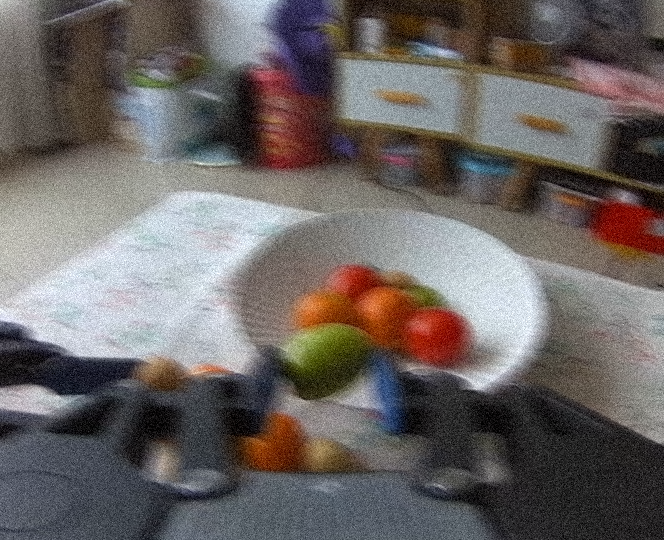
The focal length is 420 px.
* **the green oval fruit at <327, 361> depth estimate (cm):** 13.2
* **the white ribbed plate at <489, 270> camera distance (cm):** 30.5
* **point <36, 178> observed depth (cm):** 154.1
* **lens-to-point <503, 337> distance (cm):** 24.8
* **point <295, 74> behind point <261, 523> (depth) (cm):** 114.2
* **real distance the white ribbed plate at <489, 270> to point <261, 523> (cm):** 28.9
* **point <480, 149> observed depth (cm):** 105.8
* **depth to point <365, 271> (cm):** 29.8
